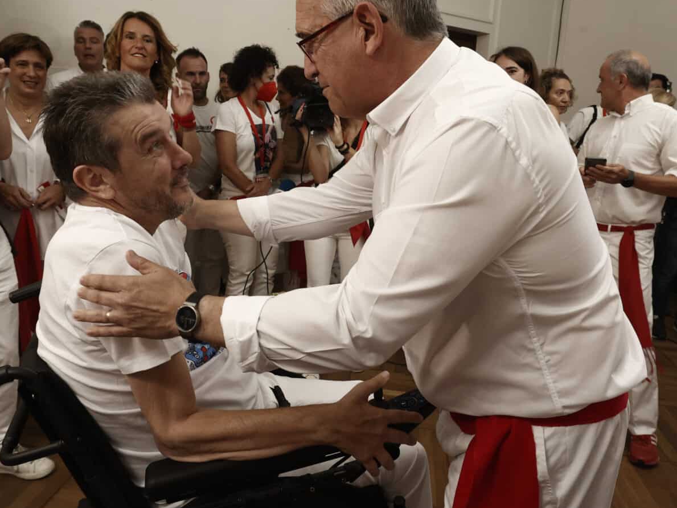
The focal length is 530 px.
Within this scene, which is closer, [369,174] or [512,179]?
[512,179]

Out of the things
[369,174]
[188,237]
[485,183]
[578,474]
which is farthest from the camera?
[188,237]

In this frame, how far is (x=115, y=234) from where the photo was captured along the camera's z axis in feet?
3.32

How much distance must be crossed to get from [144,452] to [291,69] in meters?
2.83

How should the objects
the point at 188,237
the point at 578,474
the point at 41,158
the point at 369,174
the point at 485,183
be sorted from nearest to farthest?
the point at 485,183 → the point at 578,474 → the point at 369,174 → the point at 41,158 → the point at 188,237

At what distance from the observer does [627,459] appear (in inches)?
95.6

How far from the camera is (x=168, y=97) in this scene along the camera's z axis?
260 cm

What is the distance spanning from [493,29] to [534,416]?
5632mm

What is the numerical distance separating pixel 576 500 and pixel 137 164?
1.10 metres

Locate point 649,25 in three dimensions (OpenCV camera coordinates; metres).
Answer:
(3.52, -2.60, 5.83)

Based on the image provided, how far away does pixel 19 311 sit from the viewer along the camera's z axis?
94.6 inches

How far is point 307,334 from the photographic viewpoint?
842 millimetres

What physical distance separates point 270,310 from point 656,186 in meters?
2.23

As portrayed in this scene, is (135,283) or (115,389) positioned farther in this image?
(115,389)

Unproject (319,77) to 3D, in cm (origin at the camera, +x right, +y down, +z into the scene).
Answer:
(-4, -36, 104)

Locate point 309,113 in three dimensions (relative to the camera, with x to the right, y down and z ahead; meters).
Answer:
(-0.17, -0.81, 2.95)

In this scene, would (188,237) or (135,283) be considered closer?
(135,283)

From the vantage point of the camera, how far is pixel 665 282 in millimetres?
3858

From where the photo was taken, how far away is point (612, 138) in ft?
8.45

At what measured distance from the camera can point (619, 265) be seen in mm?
2388

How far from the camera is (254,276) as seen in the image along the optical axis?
3.39 metres

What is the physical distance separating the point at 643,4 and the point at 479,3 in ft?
6.50

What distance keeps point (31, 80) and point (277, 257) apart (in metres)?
1.76
